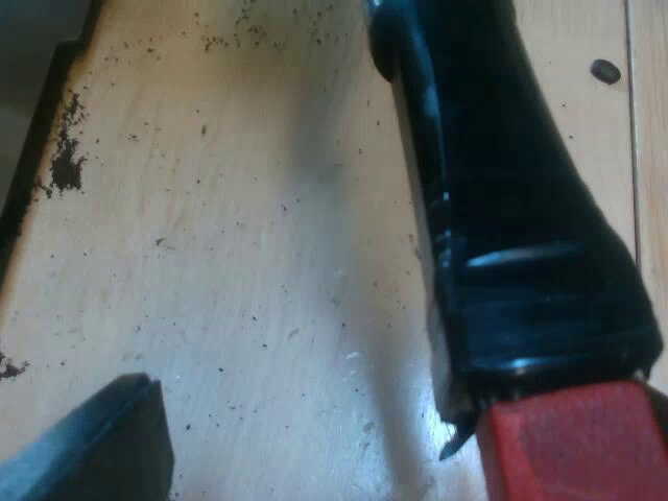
Between the spot at pixel column 365, row 77 and the spot at pixel column 501, row 372, what's closest to the camera? Tell me briefly.
The spot at pixel column 501, row 372 is in front.
Along the viewing direction, how far away is the spot at pixel column 80, row 229? Tell me briefly.
About 25.2 cm.
Which would the camera see as farther away: the spot at pixel column 181, row 372 or the spot at pixel column 86, row 76? Tell me briefly.
The spot at pixel column 86, row 76 is the farther one.
